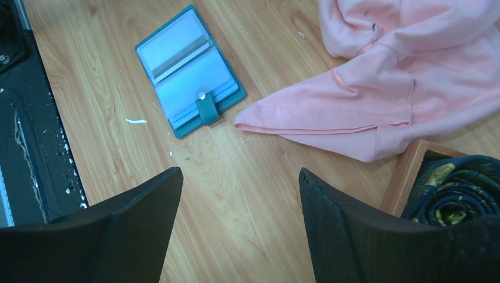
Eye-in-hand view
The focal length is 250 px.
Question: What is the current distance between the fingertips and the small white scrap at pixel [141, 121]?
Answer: Close to 23.9 cm.

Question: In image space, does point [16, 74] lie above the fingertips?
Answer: Yes.

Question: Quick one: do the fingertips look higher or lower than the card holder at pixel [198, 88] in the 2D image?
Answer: The fingertips are lower in the 2D image.

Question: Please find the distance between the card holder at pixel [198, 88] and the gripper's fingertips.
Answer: Around 18.6 cm, I'd say.

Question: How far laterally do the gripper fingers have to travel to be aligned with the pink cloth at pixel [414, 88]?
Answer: 16.6 cm to the right.

